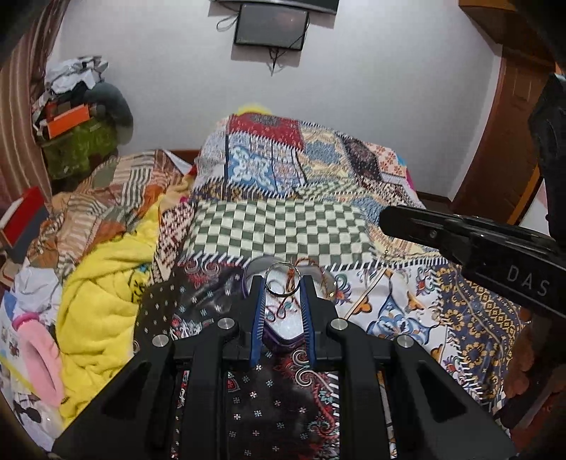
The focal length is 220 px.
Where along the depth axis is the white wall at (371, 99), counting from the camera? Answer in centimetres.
124.9
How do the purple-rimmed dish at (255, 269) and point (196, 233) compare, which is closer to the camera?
purple-rimmed dish at (255, 269)
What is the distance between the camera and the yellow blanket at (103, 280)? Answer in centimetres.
23.6
